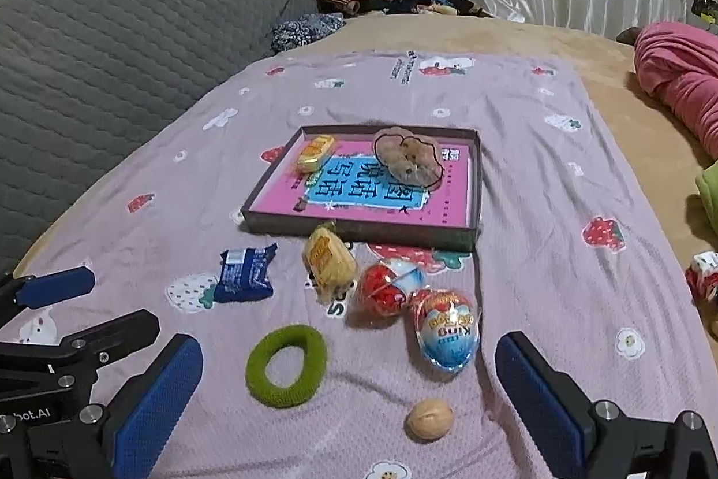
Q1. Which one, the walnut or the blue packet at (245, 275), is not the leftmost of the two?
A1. the walnut

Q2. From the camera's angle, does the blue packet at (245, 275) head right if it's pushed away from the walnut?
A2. no

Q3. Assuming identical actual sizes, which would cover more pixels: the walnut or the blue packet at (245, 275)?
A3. the walnut

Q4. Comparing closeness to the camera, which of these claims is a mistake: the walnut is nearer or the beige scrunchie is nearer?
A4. the beige scrunchie is nearer

